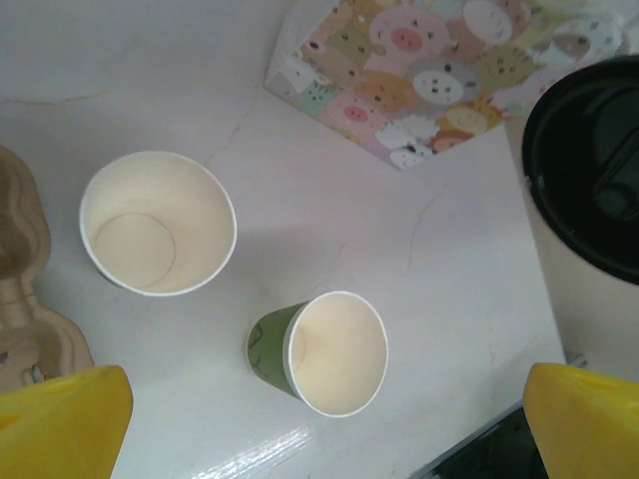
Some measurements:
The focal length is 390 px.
[request] The round black plastic coffee lid is how far from the camera, in inches? Tell me briefly.
[reply] Estimated at 6.5 inches.
[request] Tell me how far the end effector's fingertips are from the brown pulp cup carrier. Report lengths in inches. Tell me briefly.
[reply] Estimated at 9.8 inches.
[request] Tell me how to nudge the arm so it's aiming right at the round black plastic coffee lid. Report lengths in inches. Answer in a sentence.
[reply] Jog 4.3 inches to the right and 1.4 inches up.
